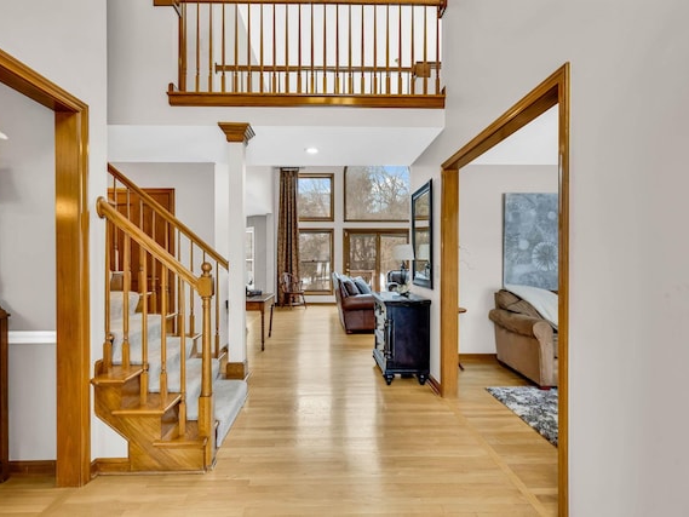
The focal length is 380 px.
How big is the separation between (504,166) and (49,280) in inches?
177

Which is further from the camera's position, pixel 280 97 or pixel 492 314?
pixel 492 314

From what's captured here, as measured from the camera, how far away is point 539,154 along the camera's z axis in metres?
3.77

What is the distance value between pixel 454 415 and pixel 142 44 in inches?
156

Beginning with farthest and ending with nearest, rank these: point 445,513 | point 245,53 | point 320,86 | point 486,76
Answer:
1. point 320,86
2. point 245,53
3. point 486,76
4. point 445,513

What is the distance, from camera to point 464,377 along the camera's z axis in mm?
3979

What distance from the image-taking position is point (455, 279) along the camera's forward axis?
11.1 ft

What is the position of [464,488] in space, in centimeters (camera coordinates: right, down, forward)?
(65, 125, 209)

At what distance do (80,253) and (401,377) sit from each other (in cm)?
302

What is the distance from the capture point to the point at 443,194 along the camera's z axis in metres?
3.39

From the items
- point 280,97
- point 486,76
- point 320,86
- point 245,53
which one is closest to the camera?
point 486,76

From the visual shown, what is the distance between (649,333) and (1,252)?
3.05 m

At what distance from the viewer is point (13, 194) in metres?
2.10

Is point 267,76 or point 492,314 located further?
point 267,76

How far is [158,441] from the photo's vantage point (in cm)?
217

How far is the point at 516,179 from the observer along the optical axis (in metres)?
4.59

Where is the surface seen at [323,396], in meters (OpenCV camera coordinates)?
(-0.18, 1.22, 3.38)

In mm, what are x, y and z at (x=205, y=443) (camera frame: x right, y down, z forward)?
(-808, 1074, 2187)

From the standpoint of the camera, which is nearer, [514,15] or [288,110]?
[514,15]

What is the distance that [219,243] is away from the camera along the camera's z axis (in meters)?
4.74

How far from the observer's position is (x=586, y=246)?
5.09ft

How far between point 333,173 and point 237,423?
7807 mm

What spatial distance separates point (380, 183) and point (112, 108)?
24.2ft
